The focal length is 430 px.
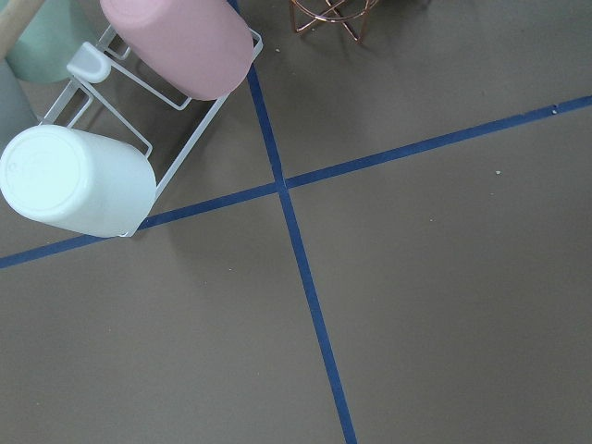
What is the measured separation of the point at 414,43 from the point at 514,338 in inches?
11.25

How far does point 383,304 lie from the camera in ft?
1.291

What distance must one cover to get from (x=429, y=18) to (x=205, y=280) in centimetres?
32.4

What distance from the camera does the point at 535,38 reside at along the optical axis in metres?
0.399

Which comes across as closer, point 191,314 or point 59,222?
point 59,222

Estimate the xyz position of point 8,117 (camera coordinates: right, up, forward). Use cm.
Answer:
(-21.0, 7.8, 31.2)

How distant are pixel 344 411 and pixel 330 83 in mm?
303

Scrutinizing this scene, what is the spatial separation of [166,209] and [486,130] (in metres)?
0.307

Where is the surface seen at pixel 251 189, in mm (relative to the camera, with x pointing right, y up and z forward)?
(-43, 33, 404)

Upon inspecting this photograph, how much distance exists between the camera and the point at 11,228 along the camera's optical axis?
1.351ft

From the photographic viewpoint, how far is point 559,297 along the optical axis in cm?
38.7

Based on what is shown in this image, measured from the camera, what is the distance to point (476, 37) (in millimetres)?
402

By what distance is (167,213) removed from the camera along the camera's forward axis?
0.406m

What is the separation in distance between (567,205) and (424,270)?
0.143 meters

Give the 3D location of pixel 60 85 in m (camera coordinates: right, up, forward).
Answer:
(-0.229, 0.135, 0.417)

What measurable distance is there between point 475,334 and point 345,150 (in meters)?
0.205

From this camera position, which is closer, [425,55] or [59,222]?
[59,222]

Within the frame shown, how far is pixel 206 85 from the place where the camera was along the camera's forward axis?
0.328 metres

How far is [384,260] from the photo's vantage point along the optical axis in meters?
0.395

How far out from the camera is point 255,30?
0.412 meters

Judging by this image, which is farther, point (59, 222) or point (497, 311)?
point (497, 311)
